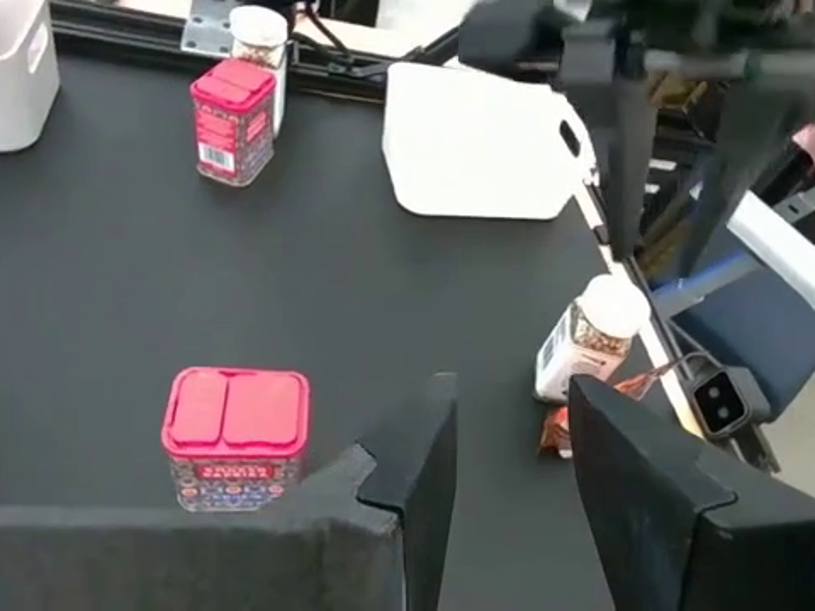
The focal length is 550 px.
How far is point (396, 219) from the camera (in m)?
0.52
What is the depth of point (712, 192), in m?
0.20
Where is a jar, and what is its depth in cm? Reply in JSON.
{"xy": [588, 341], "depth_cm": 37.1}
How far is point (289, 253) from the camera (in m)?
0.46
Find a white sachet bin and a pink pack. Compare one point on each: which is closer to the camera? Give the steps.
White sachet bin: at (486, 138), depth ≈ 54.0 cm
Pink pack: at (233, 433), depth ≈ 26.2 cm
Depths: 26.2 < 54.0
Closer to the camera: pink pack
